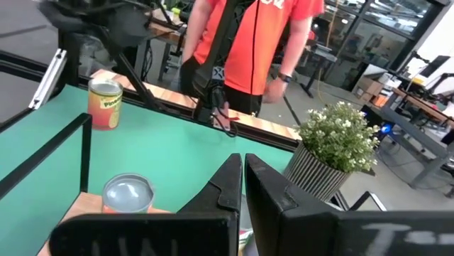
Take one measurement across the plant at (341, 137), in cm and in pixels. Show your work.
True span ≈ 13.5 cm
Edges: (325, 163), (359, 111)
Span in the image = √((359 - 325)² + (163 - 111)²) = 62 px
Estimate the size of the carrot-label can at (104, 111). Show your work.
True span ≈ 11.0 cm
Edges: (104, 129), (106, 79)
Span in the image = √((106 - 104)² + (129 - 79)²) = 50 px
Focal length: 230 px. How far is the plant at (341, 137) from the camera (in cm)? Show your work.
Distance = focal length · true span / span in the image = 230 · 13.5 / 62 = 50.1 cm
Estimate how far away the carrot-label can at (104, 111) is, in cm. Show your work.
Distance = focal length · true span / span in the image = 230 · 11.0 / 50 = 50.6 cm
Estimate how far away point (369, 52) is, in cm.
452.6
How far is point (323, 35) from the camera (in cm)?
442.7
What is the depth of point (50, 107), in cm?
51.4
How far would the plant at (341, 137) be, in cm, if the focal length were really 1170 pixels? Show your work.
Distance = focal length · true span / span in the image = 1170 · 13.5 / 62 = 254.8 cm
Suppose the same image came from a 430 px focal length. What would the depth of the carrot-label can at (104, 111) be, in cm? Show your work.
Distance = focal length · true span / span in the image = 430 · 11.0 / 50 = 94.6 cm
